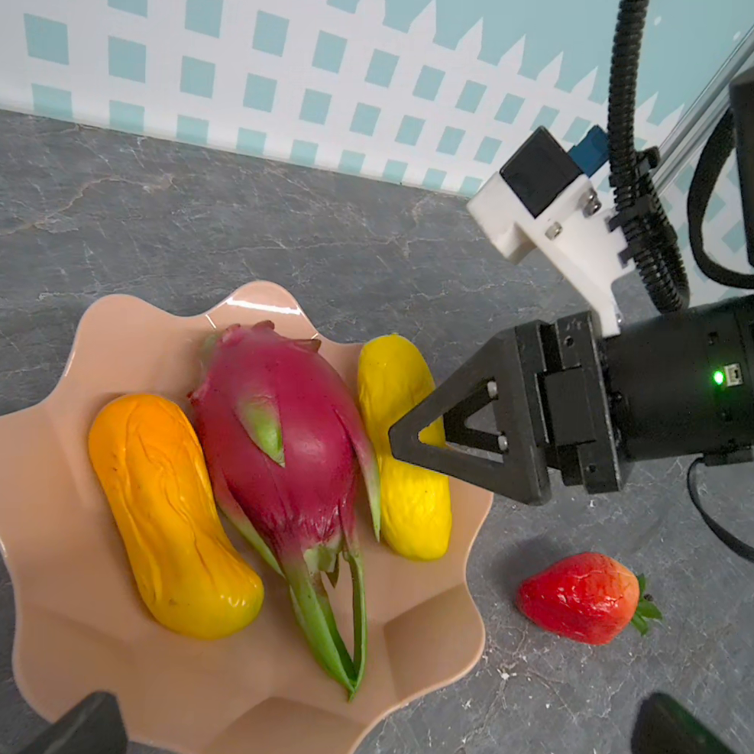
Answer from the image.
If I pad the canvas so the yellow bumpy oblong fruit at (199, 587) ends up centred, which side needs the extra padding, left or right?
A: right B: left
B

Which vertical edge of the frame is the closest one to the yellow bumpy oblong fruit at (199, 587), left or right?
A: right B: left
B

